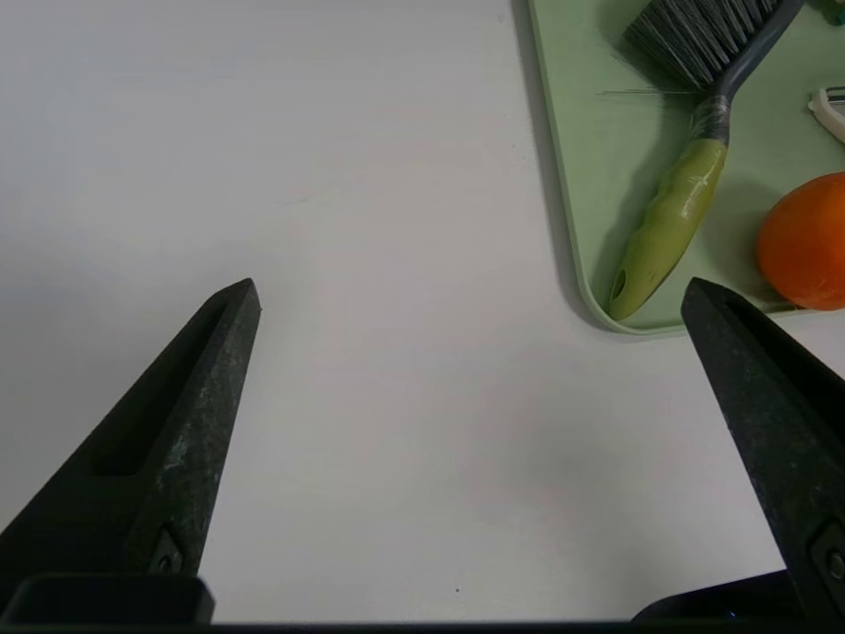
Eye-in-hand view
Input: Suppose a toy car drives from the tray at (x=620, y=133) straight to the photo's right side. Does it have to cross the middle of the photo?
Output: No.
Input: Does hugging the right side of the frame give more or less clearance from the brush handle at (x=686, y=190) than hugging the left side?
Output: Less.
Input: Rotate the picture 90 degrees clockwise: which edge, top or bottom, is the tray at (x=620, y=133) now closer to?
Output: Bottom.
